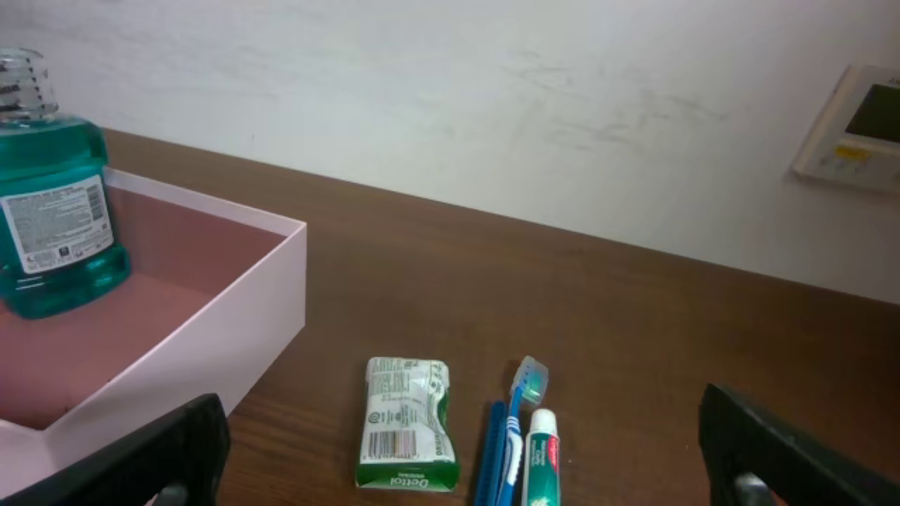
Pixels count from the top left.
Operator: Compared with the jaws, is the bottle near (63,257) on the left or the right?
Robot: Going by the photo, left.
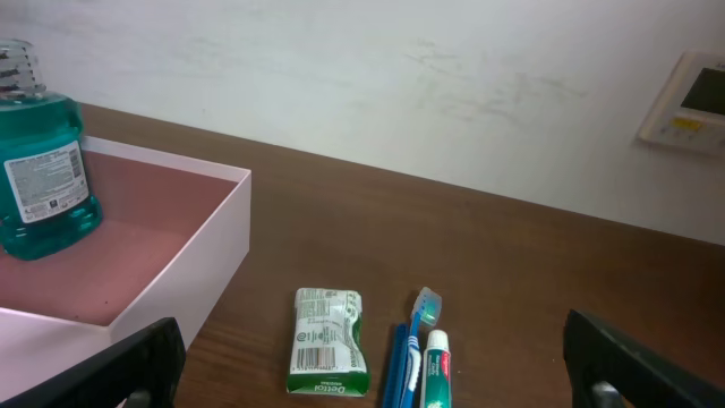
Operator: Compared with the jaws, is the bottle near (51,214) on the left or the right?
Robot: Going by the photo, left.
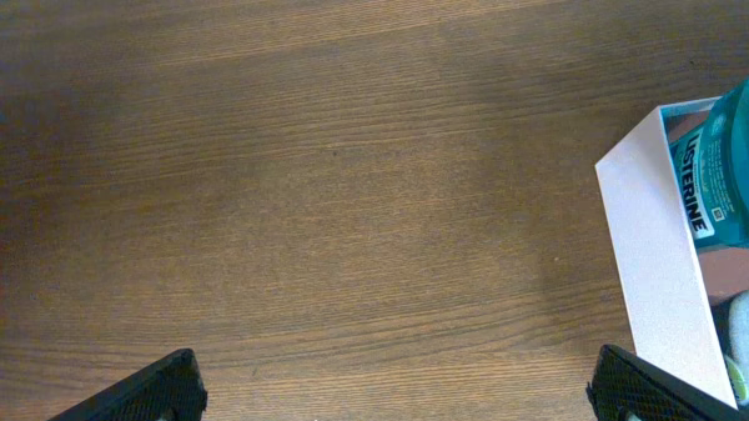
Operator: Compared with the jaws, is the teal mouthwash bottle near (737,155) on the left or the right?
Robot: Going by the photo, right.
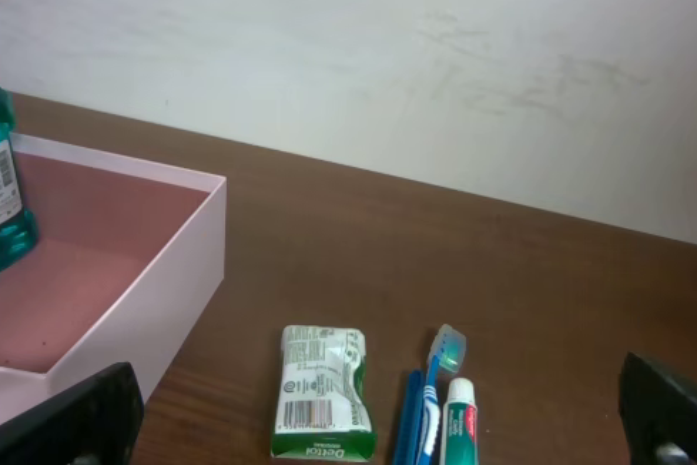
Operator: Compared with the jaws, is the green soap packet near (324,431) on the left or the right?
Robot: Going by the photo, left.
